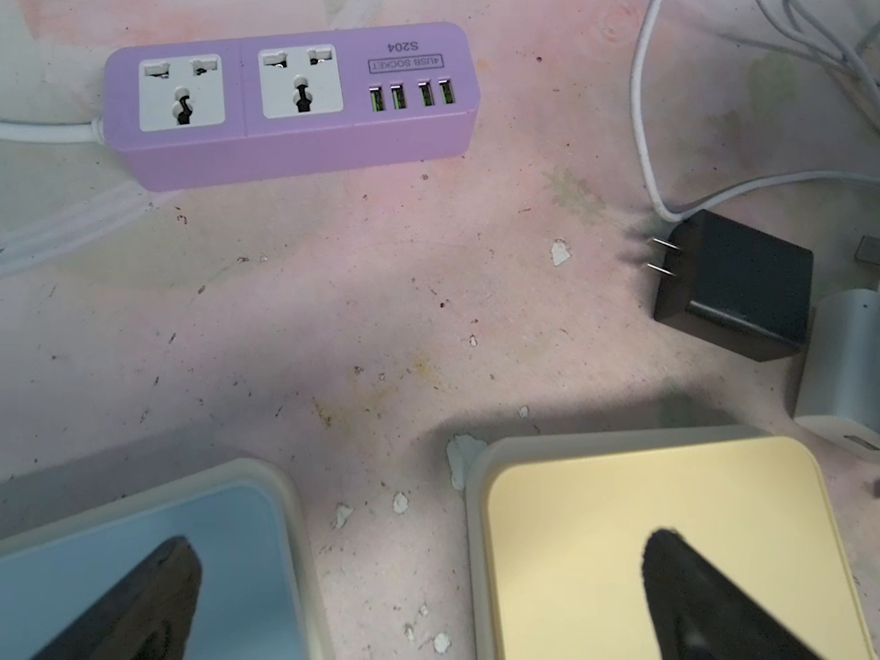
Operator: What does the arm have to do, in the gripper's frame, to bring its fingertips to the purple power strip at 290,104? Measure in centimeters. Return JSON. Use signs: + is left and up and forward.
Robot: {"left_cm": 5.4, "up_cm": 6.2, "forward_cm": 14.1}
